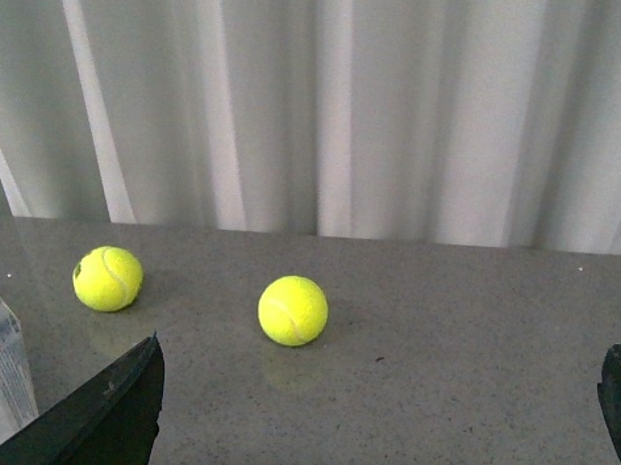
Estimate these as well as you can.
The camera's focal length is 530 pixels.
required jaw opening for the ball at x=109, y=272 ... 6.9 cm
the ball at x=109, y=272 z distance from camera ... 53.7 cm
